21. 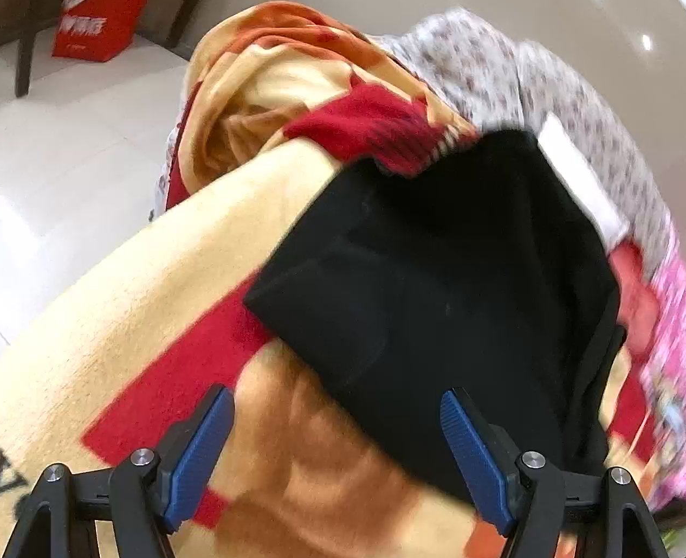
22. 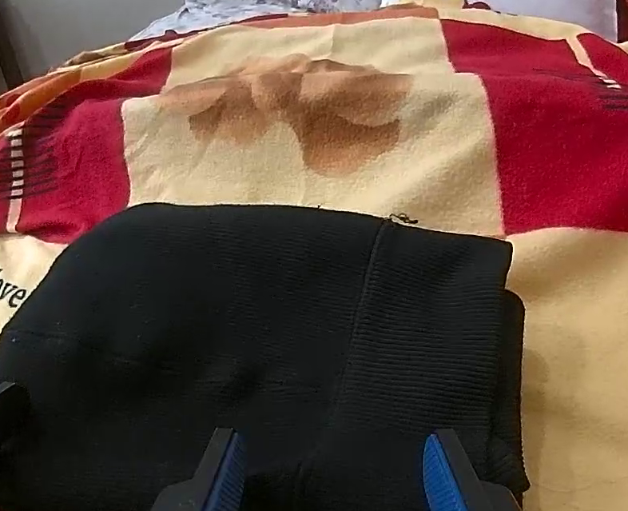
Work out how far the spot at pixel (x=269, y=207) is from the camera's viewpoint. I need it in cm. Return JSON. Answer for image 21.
{"result_cm": 17.5}
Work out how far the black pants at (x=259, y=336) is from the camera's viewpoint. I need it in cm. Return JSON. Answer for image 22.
{"result_cm": 17.0}
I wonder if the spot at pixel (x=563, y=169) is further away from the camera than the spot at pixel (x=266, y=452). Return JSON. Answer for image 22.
{"result": true}
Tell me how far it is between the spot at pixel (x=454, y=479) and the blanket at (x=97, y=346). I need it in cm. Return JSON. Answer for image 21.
{"result_cm": 16.9}
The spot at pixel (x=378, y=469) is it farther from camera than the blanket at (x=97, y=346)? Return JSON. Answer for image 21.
{"result": true}
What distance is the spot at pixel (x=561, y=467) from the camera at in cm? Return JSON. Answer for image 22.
{"result_cm": 15.7}
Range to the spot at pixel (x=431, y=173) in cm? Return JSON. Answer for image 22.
{"result_cm": 25.2}
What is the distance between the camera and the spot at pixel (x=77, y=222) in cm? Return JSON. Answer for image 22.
{"result_cm": 32.9}
